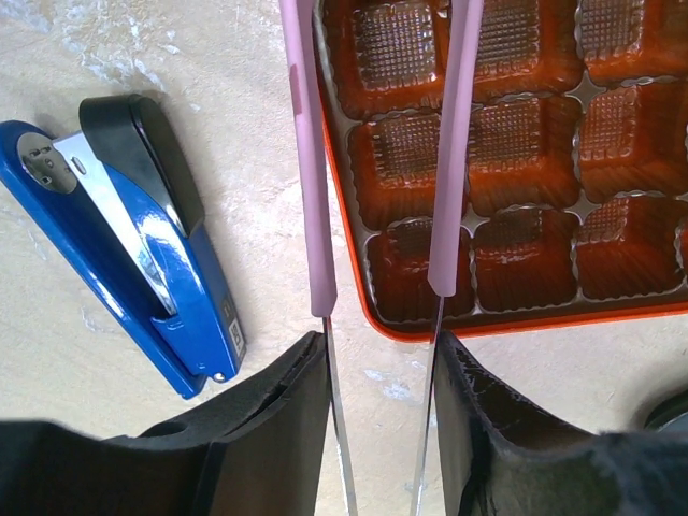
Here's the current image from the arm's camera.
whats the distance gripper tips -> the blue stapler @ (100, 183)
Measure in meters. ~0.149m
Does reaching the orange compartmented box @ (663, 118) mean moving the hand left or right? Right
By how much should the gripper move forward to bring its tips level with the orange compartmented box @ (663, 118)? Measure in meters. ~0.086m
